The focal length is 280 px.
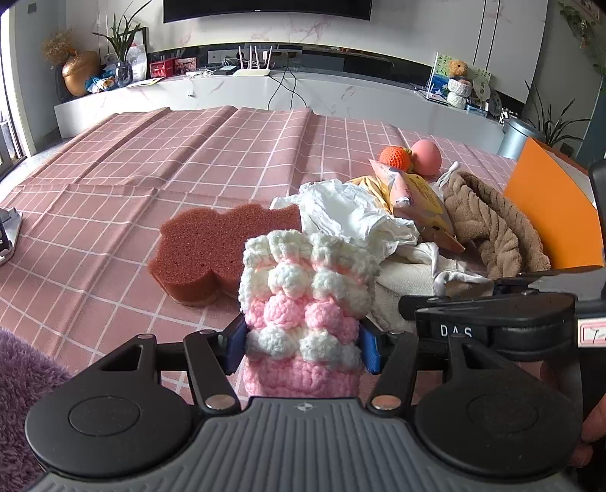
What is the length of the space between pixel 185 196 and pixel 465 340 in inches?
12.05

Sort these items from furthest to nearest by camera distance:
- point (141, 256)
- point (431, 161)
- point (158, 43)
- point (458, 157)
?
point (158, 43) → point (458, 157) → point (431, 161) → point (141, 256)

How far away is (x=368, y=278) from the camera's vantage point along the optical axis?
5.26 inches

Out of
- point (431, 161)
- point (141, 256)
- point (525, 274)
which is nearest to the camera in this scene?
point (525, 274)

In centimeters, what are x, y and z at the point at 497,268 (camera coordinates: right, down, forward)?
(17.5, 1.5, 21.4)

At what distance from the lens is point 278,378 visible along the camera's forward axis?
4.25 inches

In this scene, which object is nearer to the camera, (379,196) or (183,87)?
(379,196)

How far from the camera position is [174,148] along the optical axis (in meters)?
0.393

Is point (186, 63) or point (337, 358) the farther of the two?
point (186, 63)

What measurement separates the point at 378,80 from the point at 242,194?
60.96 inches

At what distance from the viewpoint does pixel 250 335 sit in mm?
118

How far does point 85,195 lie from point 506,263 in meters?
0.496

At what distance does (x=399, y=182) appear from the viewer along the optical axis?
9.92 inches

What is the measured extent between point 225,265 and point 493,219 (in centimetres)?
24.3

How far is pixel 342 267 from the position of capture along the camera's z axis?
13.1 centimetres

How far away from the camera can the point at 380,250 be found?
0.657 ft

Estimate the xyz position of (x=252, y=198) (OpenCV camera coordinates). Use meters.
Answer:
(-0.058, -0.060, 0.307)

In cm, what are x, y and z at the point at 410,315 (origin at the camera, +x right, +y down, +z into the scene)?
(6.6, 3.9, 16.3)

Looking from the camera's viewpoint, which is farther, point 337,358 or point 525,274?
point 525,274

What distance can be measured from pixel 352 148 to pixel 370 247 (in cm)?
28.5

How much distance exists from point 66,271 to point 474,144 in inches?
72.39

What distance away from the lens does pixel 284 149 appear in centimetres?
38.7

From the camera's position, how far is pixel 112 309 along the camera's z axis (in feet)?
0.624
